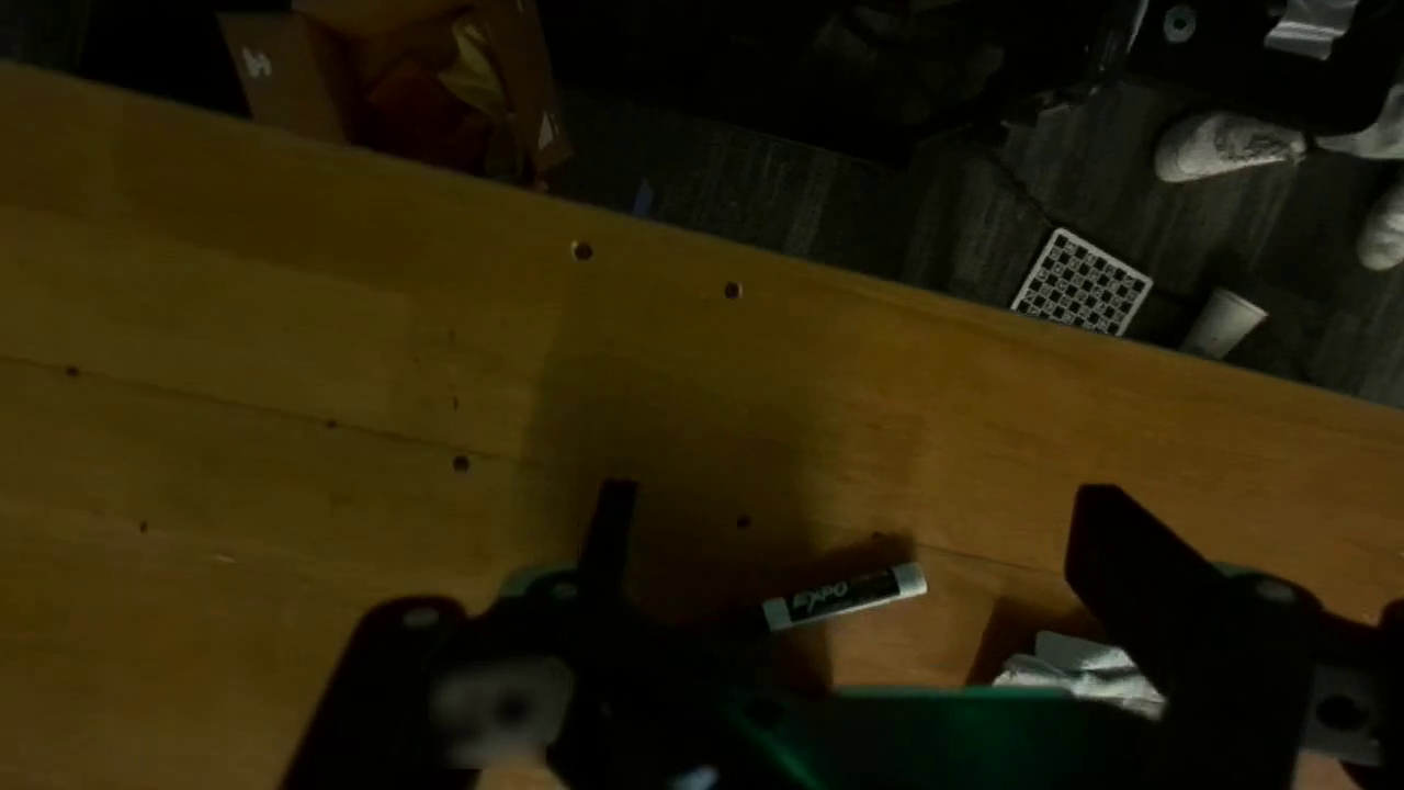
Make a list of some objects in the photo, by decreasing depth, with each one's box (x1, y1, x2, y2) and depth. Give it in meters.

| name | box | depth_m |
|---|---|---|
| black white checkerboard | [1011, 228, 1152, 336] | 1.378 |
| white cup | [1180, 287, 1267, 360] | 1.356 |
| white shoe | [1154, 112, 1307, 182] | 1.282 |
| cardboard box | [220, 0, 573, 173] | 1.014 |

